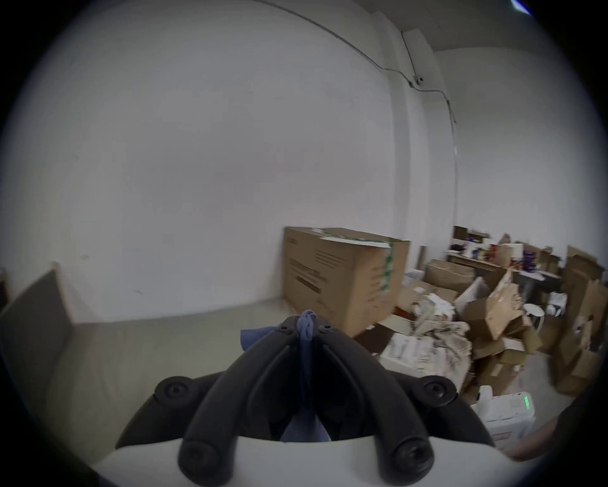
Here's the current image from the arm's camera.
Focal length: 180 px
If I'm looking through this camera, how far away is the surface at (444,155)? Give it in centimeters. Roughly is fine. Roughly 208 centimeters.
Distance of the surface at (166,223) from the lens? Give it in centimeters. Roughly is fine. 76 centimeters.
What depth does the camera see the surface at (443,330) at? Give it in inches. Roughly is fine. That's 28 inches.
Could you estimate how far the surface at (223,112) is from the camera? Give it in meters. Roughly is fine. Depth: 0.79 meters.
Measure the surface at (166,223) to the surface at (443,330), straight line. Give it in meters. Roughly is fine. It comes to 1.58 meters.
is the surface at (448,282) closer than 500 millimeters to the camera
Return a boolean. false
